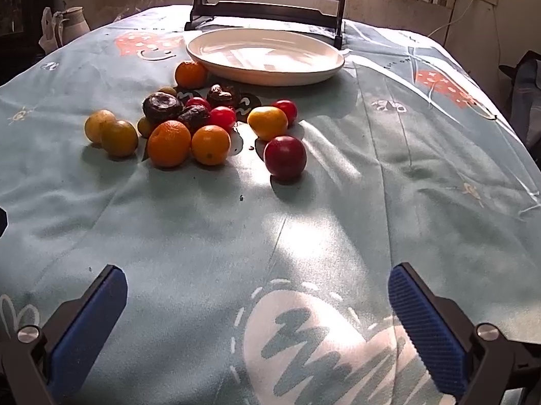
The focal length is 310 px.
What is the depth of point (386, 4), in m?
1.09
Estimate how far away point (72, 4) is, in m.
1.33
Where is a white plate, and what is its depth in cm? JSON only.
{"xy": [267, 57], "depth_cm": 52.0}
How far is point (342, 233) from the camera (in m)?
0.24
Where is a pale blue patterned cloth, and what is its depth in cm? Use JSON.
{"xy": [256, 354], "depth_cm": 15.1}
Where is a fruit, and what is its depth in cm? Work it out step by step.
Location: (211, 140)
Endpoints: (211, 125), (211, 165)
Size in pixels = 165 − 125 = 40 px
Physical size ≈ 3.8 cm
Distance = focal length × physical size / size in pixels = 310 × 3.8 / 40 = 29.4 cm
